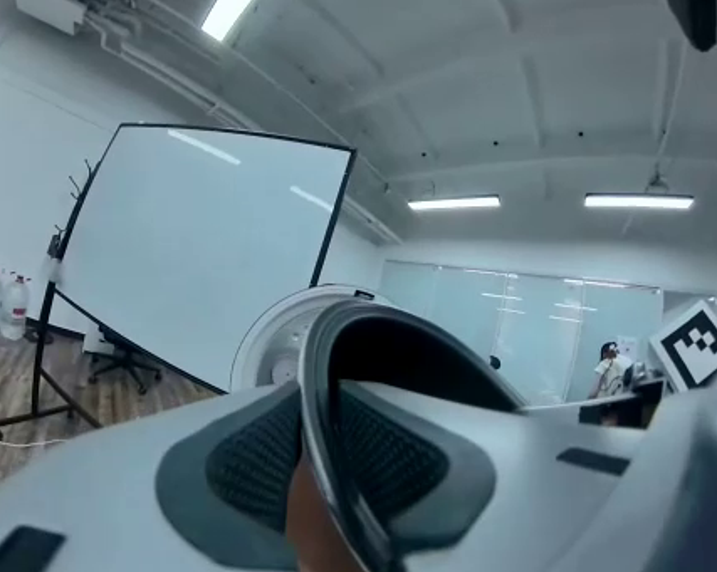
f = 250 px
<question>Determine the additional camera distance of the spot at column 331, row 29 over the spot at column 98, row 351. Report lengths in feet. Leave out the unit.</question>
<answer>0.9</answer>
<question>Is the distance from the camera to the spot at column 254, row 31 smaller than the distance from the camera to the whiteboard at pixel column 197, row 262?</question>
<answer>No.</answer>
<question>I need to know: is the spot at column 200, row 254 nearer the camera than the spot at column 276, row 66 is?</question>
<answer>Yes.</answer>
<question>Is the spot at column 408, row 264 nearer than 7.5 feet to the camera or not?</question>
<answer>No.</answer>
<question>Along the viewing direction, how far away is the spot at column 170, row 51, in feet? Leave out the unit.</question>
<answer>4.9</answer>
